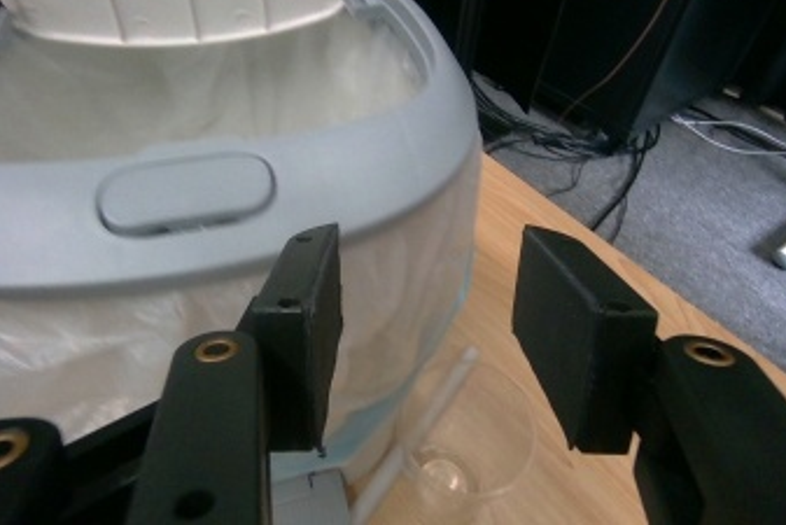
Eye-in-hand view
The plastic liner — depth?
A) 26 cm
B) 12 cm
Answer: B
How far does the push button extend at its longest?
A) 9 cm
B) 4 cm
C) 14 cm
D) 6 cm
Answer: B
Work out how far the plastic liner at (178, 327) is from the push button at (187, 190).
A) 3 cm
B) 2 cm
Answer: A
